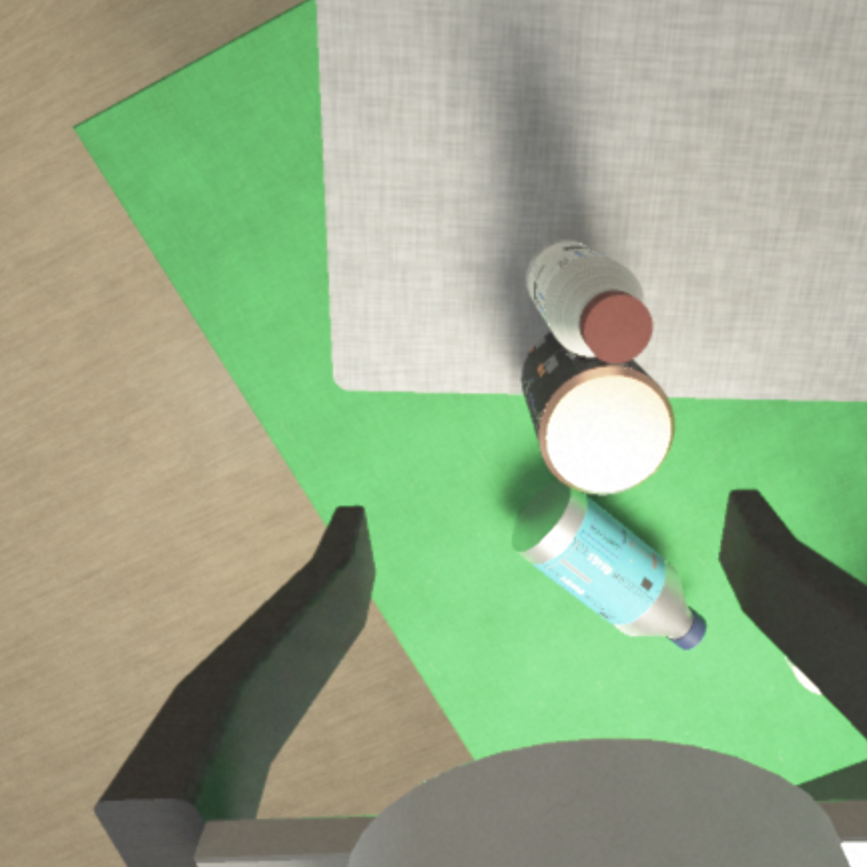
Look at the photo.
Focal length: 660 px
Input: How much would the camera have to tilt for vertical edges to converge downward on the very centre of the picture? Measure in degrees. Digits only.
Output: 22
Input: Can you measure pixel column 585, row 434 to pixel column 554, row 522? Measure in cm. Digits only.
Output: 10.1
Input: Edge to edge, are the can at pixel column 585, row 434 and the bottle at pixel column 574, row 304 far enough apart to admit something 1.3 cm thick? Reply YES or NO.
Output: NO.
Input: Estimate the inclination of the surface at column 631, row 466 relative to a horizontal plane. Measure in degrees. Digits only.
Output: 0
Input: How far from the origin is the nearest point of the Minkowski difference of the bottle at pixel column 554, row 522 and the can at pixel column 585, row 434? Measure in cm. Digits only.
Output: 3.1
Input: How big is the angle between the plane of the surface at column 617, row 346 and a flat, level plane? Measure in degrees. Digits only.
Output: 0
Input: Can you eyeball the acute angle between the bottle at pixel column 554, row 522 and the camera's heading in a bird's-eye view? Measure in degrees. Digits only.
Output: 55
